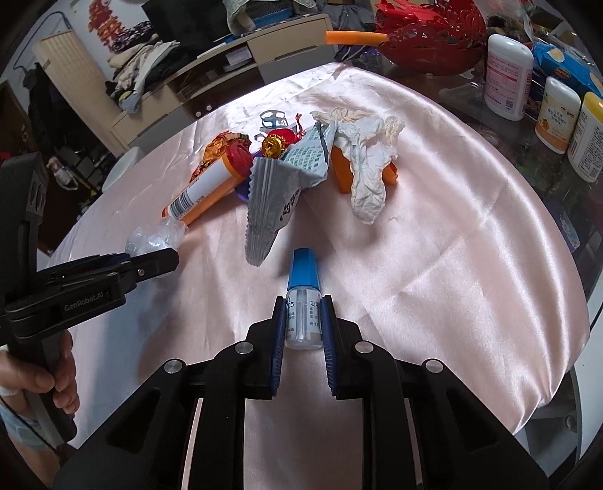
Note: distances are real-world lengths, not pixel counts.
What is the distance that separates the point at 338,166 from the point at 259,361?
0.125 meters

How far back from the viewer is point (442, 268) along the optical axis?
0.116 m

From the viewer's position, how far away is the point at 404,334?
0.106 m

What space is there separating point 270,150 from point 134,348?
20.9 cm

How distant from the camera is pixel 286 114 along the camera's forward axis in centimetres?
25.6

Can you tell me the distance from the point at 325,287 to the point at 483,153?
0.154m

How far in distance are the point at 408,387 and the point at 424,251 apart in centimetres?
8.4

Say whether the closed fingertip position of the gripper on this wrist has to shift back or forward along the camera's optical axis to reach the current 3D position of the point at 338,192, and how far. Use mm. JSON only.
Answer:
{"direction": "forward", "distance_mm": 38}

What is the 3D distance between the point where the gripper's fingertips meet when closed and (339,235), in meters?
0.054

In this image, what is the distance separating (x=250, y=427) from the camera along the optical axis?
102 mm

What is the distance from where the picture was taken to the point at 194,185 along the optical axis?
0.170 metres

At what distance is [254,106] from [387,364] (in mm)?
365

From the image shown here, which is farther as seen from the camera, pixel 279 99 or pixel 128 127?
pixel 128 127

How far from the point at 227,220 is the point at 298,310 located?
11.2cm

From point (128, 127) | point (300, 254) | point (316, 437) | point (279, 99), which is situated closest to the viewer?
point (316, 437)

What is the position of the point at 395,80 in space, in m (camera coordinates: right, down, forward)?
(0.142, -0.252, 0.260)

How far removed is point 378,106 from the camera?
0.668ft

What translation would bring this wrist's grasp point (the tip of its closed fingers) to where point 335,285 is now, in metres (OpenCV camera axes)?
(0.019, -0.015, 0.003)

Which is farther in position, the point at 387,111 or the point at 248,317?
the point at 387,111

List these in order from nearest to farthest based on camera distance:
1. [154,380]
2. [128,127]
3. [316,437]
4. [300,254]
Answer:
1. [154,380]
2. [316,437]
3. [300,254]
4. [128,127]

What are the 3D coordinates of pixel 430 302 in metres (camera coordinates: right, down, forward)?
(0.071, 0.029, 0.110)

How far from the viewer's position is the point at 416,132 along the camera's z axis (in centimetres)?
16.8

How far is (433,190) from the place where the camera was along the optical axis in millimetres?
141

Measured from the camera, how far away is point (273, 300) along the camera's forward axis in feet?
0.458

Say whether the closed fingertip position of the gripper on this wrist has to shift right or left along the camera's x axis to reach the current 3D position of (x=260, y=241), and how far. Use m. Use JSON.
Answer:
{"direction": "left", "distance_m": 0.021}

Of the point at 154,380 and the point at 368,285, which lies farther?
the point at 368,285

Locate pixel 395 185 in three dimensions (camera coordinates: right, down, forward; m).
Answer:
(0.068, -0.045, 0.154)
